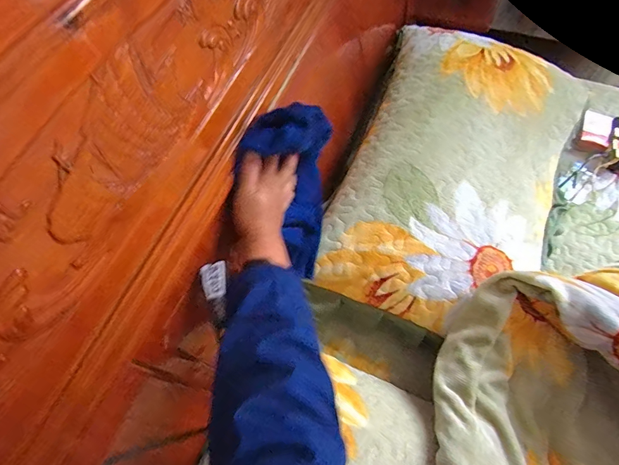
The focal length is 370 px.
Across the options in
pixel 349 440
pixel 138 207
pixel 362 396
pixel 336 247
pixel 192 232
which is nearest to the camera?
pixel 138 207

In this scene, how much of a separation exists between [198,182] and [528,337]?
485mm

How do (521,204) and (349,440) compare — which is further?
(521,204)

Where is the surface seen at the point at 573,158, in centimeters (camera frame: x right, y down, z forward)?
(55.9, -15.8, 79.4)

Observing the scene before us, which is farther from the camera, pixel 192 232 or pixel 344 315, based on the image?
pixel 344 315

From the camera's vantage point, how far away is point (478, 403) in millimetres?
492

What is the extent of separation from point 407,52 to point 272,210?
55.7cm

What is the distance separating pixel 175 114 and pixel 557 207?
2.417 feet

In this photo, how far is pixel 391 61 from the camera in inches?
34.03

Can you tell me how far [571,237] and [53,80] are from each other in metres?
0.84

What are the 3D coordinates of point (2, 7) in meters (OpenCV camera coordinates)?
(-0.179, -0.131, 0.219)

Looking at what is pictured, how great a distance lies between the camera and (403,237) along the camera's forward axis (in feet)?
1.87

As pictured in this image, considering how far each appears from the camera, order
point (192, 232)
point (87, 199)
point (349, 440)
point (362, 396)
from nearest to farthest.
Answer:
point (87, 199) < point (192, 232) < point (349, 440) < point (362, 396)

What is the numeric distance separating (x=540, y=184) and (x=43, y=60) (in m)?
0.76

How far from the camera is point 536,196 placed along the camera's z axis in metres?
0.68

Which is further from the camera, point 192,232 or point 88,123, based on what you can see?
point 192,232

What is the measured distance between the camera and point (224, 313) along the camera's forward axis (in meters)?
0.38

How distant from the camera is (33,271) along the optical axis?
0.902 feet

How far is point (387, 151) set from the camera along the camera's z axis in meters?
0.65

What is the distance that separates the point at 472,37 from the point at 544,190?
1.120 feet

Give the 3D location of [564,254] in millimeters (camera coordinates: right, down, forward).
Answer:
(486, 42, 715)

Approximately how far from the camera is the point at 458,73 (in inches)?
27.92

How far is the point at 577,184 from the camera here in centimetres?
77.3
